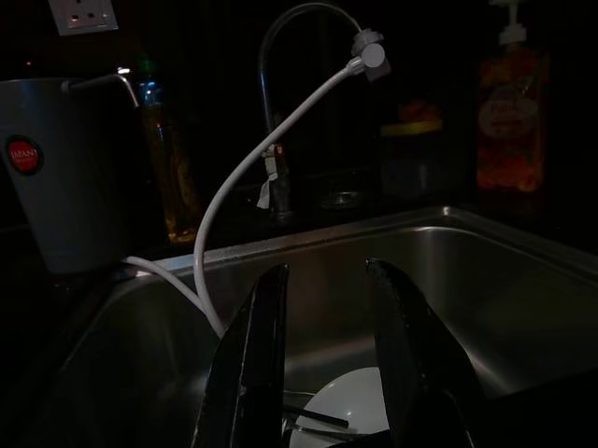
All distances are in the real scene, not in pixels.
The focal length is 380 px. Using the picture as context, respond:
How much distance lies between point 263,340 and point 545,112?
0.549m

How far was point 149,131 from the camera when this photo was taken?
1.624 feet

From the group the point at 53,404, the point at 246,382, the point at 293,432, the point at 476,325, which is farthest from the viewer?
the point at 476,325

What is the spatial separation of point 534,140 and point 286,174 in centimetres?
32.8

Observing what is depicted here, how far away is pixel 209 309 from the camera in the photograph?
0.373m

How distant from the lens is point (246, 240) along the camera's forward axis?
1.654 feet

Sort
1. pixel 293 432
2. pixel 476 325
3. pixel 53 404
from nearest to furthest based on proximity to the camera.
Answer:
pixel 53 404 → pixel 293 432 → pixel 476 325

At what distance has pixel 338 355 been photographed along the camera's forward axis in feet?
1.614

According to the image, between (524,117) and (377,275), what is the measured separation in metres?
0.498

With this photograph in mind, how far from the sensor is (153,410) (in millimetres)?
439

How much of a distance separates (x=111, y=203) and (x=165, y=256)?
0.305 ft

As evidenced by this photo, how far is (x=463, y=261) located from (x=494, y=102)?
220 millimetres

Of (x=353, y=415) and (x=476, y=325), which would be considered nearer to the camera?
(x=353, y=415)

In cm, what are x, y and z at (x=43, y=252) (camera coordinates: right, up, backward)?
(-31.1, -4.1, -45.9)

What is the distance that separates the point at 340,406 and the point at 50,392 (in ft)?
0.905

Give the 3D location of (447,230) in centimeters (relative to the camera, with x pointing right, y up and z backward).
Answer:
(19.4, -1.5, -49.9)

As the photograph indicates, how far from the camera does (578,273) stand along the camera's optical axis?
0.346 meters

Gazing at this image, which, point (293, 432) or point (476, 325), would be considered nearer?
point (293, 432)

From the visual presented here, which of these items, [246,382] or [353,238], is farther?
[353,238]

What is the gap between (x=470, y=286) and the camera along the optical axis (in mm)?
474

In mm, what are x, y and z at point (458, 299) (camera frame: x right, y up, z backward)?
(205, -104, -490)

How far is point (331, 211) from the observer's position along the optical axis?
0.555m

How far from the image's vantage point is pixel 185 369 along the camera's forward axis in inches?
18.72
